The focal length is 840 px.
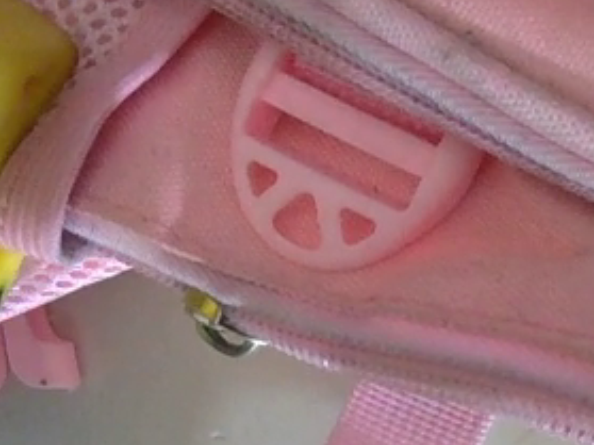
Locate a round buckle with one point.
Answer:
[343, 184]

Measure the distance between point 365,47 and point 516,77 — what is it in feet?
0.061

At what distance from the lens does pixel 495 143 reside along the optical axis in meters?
0.102

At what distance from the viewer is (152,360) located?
0.166 m

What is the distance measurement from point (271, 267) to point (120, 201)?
0.075ft

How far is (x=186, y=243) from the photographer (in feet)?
0.380

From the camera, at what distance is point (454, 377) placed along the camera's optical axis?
10.3 cm

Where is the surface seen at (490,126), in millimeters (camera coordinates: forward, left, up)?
(99, -23, 11)

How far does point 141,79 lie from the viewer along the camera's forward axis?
0.122m

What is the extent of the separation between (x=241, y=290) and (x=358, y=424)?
4.6cm

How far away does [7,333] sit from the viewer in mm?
173

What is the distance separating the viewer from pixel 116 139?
4.81 inches

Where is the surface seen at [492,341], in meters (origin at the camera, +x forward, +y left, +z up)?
(0.100, -0.024, -0.015)

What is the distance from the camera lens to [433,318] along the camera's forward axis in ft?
0.340

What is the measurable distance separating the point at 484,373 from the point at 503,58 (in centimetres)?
3.8
